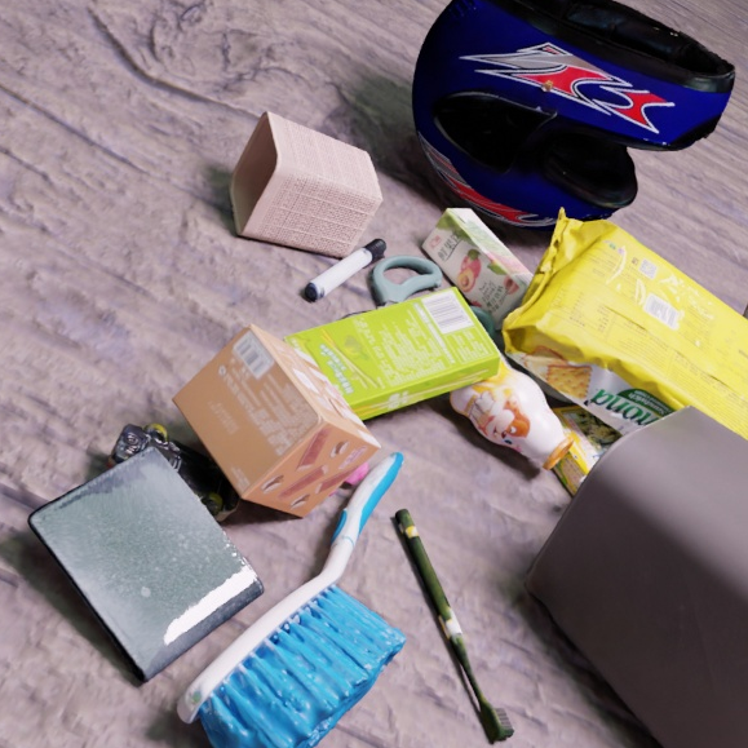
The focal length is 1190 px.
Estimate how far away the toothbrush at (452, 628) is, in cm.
81.7
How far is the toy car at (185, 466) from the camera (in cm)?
78.5
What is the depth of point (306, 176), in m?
1.032
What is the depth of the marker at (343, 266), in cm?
107.3
